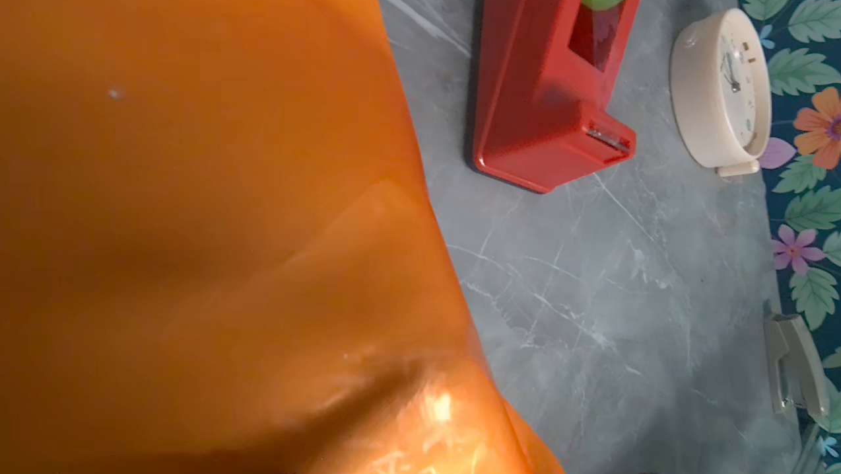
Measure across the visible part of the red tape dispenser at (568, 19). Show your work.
Physical span ≈ 7.7 cm
Opposite edges: (482, 15), (633, 23)
Apparent span = sqrt((633 - 482)^2 + (23 - 15)^2) = 151 px
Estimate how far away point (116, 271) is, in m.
0.077
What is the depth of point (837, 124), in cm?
51.1
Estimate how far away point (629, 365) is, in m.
0.320
